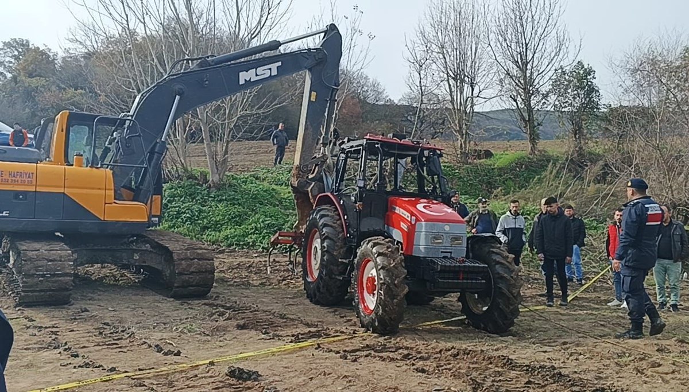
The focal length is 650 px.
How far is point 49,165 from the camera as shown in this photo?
8.84 m

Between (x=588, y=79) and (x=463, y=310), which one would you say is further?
(x=588, y=79)

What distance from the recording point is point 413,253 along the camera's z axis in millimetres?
7582

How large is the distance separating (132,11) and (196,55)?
2131mm

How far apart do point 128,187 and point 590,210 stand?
13090 mm

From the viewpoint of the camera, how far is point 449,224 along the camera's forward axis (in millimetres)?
7582

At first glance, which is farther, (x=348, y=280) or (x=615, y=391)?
(x=348, y=280)

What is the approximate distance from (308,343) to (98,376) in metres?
2.12

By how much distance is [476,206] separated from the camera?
64.1ft

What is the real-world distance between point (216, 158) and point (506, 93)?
11.5 metres

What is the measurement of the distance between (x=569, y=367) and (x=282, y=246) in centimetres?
984

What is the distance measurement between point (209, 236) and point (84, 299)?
288 inches

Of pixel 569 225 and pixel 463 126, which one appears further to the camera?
pixel 463 126

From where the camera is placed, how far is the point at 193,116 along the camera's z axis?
19.6m

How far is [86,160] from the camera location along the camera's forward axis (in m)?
9.46

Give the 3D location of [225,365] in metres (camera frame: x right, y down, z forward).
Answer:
(-1.08, 1.53, 5.91)

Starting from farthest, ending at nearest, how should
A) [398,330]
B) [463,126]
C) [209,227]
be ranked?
[463,126]
[209,227]
[398,330]

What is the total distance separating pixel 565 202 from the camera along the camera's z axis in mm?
18750

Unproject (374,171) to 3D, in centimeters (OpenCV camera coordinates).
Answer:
(38, -32, 842)

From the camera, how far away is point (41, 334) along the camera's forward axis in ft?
23.3

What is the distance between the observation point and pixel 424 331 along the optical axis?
7473 mm

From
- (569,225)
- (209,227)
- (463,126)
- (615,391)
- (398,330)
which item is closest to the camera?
(615,391)

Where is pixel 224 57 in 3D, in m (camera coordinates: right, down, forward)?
(-1.88, -2.18, 10.25)
